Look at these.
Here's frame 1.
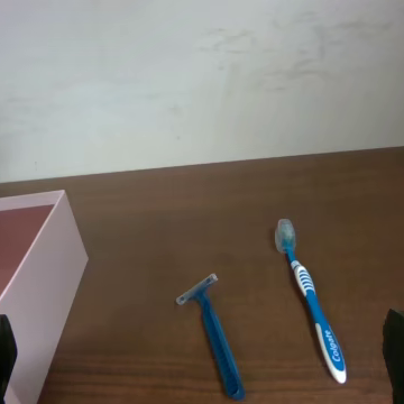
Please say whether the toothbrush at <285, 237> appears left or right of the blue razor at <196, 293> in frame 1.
right
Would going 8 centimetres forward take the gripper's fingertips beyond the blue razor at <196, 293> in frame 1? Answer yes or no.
no
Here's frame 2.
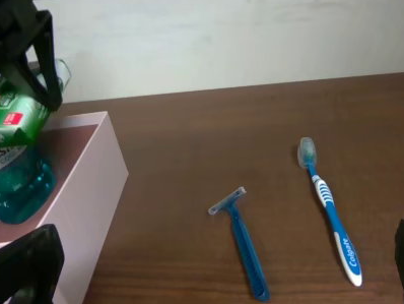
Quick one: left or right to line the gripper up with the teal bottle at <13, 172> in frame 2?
left
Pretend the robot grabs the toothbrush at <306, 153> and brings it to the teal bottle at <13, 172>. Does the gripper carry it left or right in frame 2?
left
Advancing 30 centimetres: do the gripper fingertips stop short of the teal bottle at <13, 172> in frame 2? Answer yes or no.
no
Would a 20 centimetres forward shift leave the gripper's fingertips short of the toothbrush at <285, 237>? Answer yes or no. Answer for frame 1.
yes
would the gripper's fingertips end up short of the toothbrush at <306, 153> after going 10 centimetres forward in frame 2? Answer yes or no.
yes
